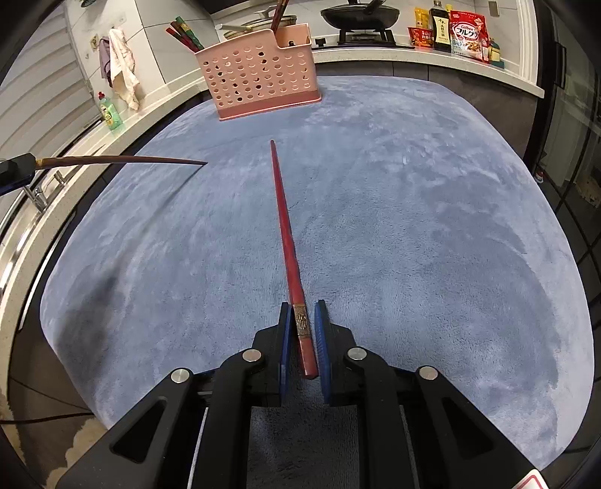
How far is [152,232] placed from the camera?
0.637 feet

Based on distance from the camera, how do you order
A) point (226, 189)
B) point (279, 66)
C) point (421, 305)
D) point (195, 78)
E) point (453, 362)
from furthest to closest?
point (195, 78), point (279, 66), point (226, 189), point (421, 305), point (453, 362)

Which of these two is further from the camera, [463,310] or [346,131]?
[346,131]

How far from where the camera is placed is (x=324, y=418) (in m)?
0.09

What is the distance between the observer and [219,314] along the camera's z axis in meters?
0.13

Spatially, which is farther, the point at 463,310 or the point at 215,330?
the point at 215,330

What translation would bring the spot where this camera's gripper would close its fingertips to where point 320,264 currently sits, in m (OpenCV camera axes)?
(0.010, -0.030, 0.013)

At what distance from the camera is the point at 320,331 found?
0.323 feet

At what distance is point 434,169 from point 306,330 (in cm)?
17.4

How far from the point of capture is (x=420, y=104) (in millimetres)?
276

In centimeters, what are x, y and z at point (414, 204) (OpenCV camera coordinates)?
(8.3, -3.6, 15.7)

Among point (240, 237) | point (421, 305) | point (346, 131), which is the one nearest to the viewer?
point (421, 305)

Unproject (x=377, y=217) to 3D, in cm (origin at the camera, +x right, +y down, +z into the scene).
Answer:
(5.3, -2.5, 15.6)

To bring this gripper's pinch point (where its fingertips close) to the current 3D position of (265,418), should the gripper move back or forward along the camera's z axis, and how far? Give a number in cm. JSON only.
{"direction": "back", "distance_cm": 3.6}

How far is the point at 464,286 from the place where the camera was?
114mm

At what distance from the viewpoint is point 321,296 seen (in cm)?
12.9

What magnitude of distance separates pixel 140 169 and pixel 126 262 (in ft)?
0.77

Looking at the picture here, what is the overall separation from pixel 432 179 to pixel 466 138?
0.12 m

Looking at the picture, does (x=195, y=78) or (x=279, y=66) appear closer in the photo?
(x=279, y=66)

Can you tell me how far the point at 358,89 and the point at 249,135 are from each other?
237 millimetres

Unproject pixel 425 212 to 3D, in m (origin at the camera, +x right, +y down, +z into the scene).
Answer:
(0.089, -0.029, 0.150)

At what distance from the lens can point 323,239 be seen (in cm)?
15.3

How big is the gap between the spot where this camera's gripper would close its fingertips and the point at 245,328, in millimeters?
34

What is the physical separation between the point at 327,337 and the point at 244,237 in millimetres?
103

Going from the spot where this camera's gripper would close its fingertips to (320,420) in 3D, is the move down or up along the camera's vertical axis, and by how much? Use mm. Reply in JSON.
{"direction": "down", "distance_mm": 43}

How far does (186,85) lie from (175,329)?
40.13 inches

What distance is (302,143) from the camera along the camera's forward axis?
23.5 centimetres
